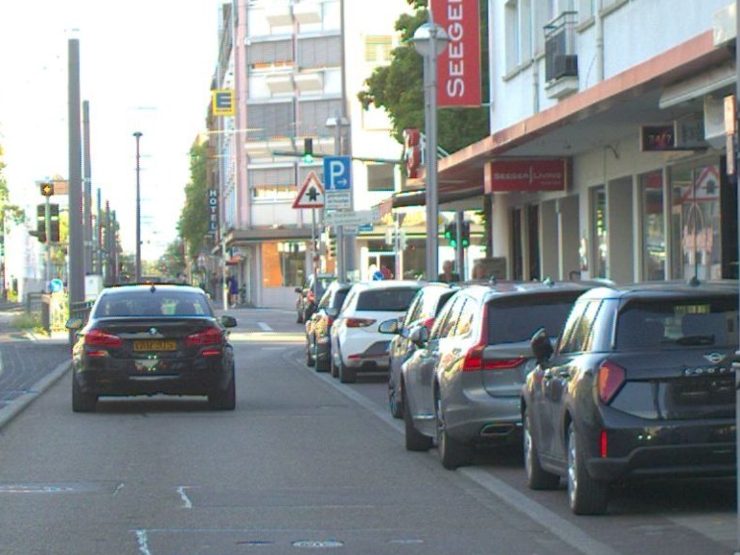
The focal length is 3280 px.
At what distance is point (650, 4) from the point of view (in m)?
47.6

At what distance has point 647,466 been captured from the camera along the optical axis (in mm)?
20210

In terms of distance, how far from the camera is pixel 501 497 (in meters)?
23.3

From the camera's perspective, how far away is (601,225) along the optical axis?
55.6m

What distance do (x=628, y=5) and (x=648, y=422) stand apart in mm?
29984

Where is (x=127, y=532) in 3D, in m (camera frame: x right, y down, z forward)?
(-1.48, 1.54, 19.99)

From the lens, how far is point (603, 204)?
55.6m

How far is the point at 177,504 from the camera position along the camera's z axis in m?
22.4

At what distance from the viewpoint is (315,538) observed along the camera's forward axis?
19566mm

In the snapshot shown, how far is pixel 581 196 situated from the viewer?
5730cm

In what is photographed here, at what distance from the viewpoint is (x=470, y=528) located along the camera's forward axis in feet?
66.7

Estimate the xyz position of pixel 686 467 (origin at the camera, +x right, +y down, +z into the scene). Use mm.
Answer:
(1941, 1156, 20231)

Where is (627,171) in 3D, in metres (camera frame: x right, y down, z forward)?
(3.97, -1.63, 50.99)
